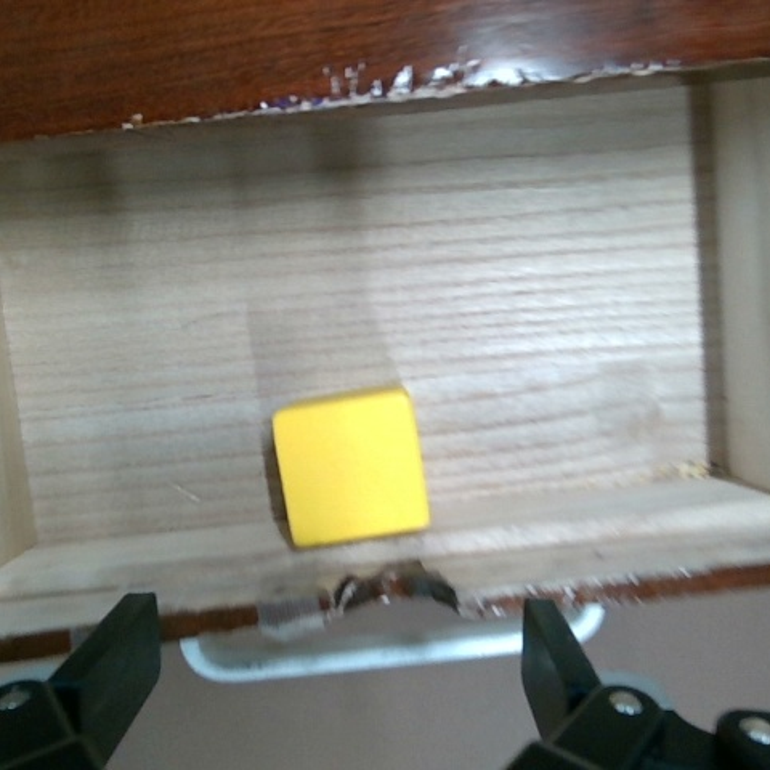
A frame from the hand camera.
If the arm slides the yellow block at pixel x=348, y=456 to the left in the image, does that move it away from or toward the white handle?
Toward.
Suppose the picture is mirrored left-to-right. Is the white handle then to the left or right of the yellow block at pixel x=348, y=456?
Right.
